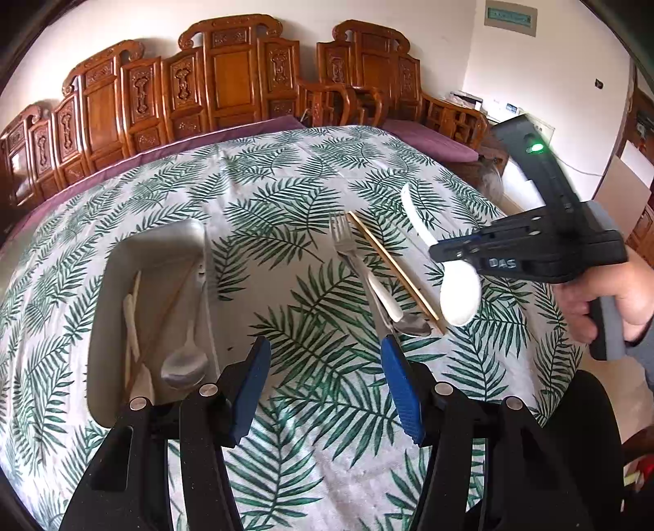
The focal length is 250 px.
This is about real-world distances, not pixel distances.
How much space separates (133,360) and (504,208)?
2.087 m

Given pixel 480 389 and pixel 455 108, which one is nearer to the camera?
pixel 480 389

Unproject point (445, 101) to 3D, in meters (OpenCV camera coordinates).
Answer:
(0.719, -1.071, 1.123)

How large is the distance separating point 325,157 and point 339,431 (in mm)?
495

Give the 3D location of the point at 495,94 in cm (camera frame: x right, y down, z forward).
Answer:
(120.9, -131.6, 112.7)

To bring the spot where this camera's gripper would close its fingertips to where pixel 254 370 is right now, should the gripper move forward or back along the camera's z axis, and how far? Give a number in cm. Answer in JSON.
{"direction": "back", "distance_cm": 3.5}

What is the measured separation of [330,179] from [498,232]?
303mm

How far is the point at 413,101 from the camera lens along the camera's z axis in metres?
1.248

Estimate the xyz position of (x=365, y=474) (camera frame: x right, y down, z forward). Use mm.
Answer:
(29, 146, 144)

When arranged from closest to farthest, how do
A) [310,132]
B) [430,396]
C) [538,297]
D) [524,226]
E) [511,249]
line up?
[430,396] < [511,249] < [524,226] < [538,297] < [310,132]

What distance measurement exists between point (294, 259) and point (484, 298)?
23.6 cm

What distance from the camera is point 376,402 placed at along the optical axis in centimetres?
18.5

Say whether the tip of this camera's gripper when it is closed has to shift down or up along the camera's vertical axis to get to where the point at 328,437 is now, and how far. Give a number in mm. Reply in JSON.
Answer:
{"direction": "down", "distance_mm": 87}

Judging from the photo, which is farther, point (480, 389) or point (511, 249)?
point (480, 389)

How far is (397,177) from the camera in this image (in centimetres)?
45.3

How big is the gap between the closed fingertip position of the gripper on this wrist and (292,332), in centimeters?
9.9

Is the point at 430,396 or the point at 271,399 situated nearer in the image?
the point at 430,396

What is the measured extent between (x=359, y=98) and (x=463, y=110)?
2.284 feet

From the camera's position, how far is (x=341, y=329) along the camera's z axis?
23.0 cm

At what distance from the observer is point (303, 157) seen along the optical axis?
1.583ft

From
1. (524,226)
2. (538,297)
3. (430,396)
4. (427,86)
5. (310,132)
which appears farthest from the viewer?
(427,86)

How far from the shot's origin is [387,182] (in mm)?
429

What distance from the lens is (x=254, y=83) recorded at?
91.9 centimetres

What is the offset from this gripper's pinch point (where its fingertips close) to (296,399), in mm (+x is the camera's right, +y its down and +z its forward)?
(-24, 62, 52)

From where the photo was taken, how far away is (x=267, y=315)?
9.19 inches

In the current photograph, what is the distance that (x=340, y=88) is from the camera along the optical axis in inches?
26.63

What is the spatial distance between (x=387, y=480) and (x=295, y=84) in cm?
142.9
